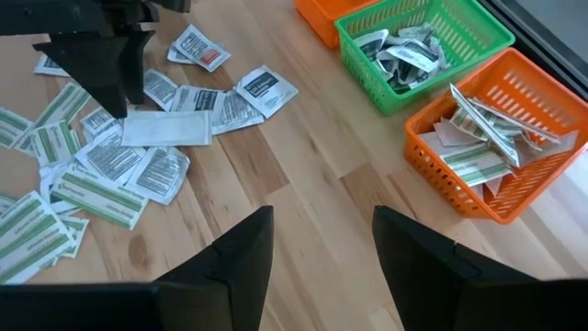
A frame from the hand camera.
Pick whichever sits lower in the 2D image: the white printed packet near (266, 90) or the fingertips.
The fingertips.
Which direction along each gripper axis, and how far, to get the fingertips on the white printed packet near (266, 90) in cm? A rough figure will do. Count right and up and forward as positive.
-5, 2, 24
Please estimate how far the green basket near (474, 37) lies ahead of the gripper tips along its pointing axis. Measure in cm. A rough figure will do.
26
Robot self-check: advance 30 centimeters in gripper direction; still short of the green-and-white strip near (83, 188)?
No.
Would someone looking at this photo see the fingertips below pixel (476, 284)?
No.
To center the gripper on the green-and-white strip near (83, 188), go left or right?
left
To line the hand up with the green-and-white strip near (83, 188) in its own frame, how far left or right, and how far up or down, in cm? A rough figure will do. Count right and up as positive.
-22, -7
